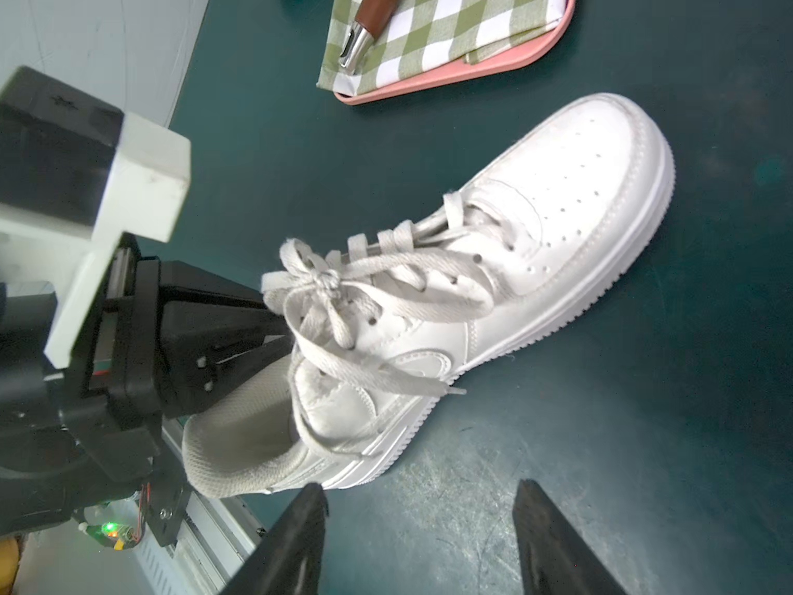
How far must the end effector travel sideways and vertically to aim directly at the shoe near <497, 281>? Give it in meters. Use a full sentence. The gripper is lined up with the shoe near <497, 281> once it moves 0.041 m right and 0.024 m up.
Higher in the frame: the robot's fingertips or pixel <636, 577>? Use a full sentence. In the frame, the robot's fingertips appear higher than pixel <636, 577>.
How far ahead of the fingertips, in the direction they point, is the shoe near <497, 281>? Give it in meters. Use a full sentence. Along the gripper's pointing direction, the shoe near <497, 281> lies ahead of the fingertips by 0.090 m.
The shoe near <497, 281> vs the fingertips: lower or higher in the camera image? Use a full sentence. The shoe near <497, 281> is higher in the camera image.
